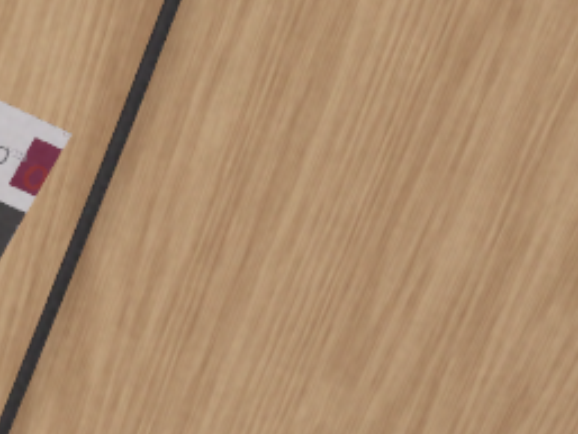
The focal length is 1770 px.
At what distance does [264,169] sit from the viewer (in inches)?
20.82

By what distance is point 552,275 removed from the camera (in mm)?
557

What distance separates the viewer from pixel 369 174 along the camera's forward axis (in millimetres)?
533

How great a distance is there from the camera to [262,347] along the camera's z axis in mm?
560
